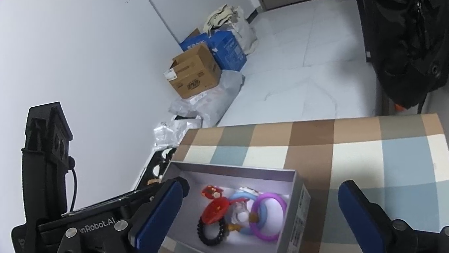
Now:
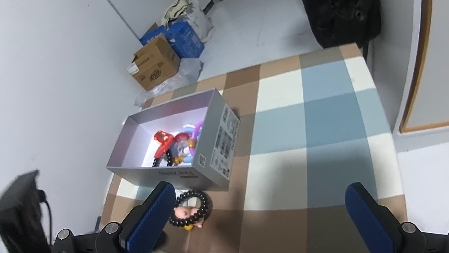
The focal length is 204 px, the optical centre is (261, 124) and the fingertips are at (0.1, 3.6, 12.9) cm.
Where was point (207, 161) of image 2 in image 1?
out of view
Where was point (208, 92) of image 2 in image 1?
[286, 172]
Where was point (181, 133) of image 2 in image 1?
[238, 199]
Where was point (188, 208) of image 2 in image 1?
out of view
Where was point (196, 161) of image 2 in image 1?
out of view
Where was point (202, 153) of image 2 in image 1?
out of view
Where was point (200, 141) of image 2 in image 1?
[280, 243]
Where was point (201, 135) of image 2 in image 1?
[281, 235]
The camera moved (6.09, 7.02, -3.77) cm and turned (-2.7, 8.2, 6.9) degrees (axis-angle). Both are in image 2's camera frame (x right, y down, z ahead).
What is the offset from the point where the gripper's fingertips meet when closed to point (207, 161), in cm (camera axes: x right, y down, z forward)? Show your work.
Match in image 1: out of view, so can't triangulate
Depth by eye ≈ 18.7 cm
Right of the camera ≈ -5.1 cm
Down from the camera ≈ 3.5 cm
Offset = (right, down, depth) - fingertips = (-5.1, 3.5, 18.7) - (0.1, 3.6, 12.9) = (-5.2, -0.1, 5.8) cm
Between the fingers? no
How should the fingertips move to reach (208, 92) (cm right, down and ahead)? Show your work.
Match in image 1: (286, 172)
Lens distortion: small
Without the rotation = (286, 172) rotated by (2.7, -8.2, -6.9) degrees = (262, 160)
Disparity in y = 160 - 92 = 68 px
Pixels from centre = 160 - 124 = 36 px
Depth = (focal length · move down - pixels from centre · move ahead) / disparity = (204 · 7.02 - 36 · (-3.77)) / 68 = (1432.08 - (-135.72)) / 68 = 1567.8 / 68 = 23.1 cm
Right of the camera ≈ -6.2 cm
Down from the camera ≈ -3.8 cm
Offset = (right, down, depth) - fingertips = (-6.2, -3.8, 23.1) - (0.1, 3.6, 12.9) = (-6.3, -7.4, 10.2) cm
Between the fingers? no
